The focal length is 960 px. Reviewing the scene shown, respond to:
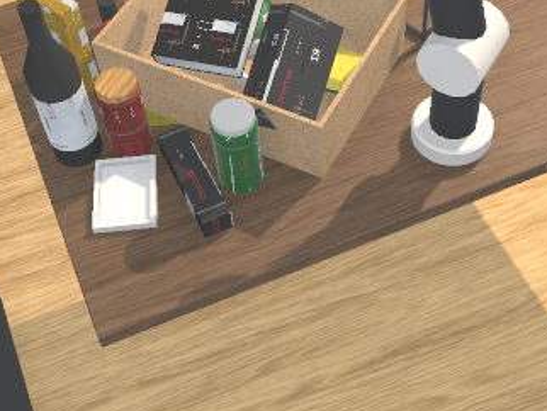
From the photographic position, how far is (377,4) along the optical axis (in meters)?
1.542

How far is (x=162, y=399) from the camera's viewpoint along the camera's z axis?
2.230 meters

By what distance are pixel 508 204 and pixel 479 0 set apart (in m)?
1.302

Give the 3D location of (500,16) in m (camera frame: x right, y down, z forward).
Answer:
(0.313, -0.261, 1.317)

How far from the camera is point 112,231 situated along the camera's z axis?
142.7 centimetres

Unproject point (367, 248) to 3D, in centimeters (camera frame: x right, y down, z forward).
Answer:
(23.9, 11.0, 243.4)

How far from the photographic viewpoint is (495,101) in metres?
1.528

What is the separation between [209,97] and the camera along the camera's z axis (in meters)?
1.444

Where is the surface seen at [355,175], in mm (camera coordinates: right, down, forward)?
(125, -45, 1459)

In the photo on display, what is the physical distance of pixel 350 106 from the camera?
4.762 feet

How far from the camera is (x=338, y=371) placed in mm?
2244

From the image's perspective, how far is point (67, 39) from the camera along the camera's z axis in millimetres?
1489

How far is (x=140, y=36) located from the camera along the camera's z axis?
1600mm
